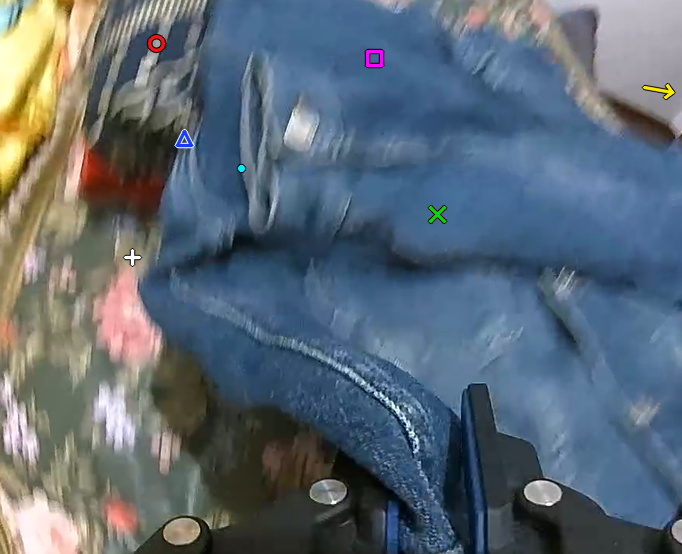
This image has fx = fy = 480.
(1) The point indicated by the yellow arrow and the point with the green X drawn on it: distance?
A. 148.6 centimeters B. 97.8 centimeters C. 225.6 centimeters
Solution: C.
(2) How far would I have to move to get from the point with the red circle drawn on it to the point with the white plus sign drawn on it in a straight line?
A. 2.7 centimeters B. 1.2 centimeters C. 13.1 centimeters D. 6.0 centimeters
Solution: C.
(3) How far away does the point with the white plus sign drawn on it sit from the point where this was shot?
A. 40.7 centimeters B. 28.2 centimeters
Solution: B.
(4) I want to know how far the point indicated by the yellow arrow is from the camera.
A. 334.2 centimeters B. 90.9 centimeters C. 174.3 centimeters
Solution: C.
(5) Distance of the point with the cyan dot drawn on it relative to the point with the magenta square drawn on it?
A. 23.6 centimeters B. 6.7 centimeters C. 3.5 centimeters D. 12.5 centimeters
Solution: D.
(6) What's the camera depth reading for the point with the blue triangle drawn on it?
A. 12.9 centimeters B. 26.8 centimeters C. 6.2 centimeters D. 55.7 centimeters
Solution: B.
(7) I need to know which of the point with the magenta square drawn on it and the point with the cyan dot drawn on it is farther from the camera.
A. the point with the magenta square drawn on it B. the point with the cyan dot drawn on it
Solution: A.
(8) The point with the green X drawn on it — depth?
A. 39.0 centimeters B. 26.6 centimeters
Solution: B.
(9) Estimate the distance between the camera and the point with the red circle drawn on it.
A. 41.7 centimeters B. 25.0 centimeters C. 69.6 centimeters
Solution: B.
